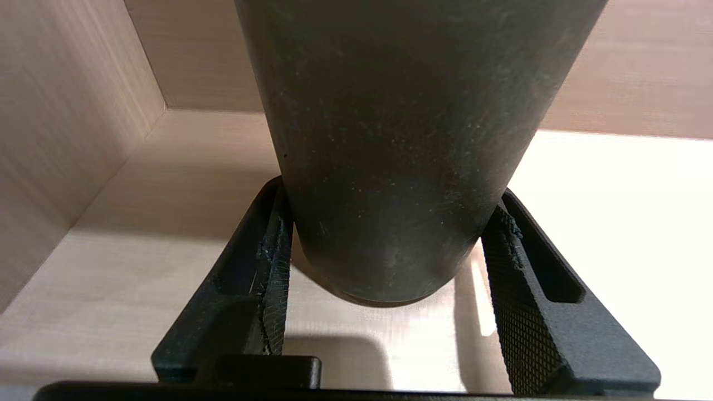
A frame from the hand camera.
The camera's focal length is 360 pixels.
1. Checking: how far is pixel (530,302) from my camera right now?
[A] 32.9 centimeters
[B] 9.8 centimeters
[C] 5.4 centimeters
[D] 18.0 centimeters
[B] 9.8 centimeters
2. Checking: how far is the dark cup at (390,138) from my camera right now?
[A] 7.5 centimeters
[B] 23.3 centimeters
[C] 13.2 centimeters
[A] 7.5 centimeters
3. I'd like the distance from the camera to pixel (421,53).
[A] 6.2 centimeters
[B] 11.3 centimeters
[A] 6.2 centimeters
4. Tell me how far into the scene pixel (666,126) sits, measured from the camera.
[A] 3.7 centimeters
[B] 6.3 centimeters
[C] 10.5 centimeters
[D] 17.7 centimeters
[D] 17.7 centimeters
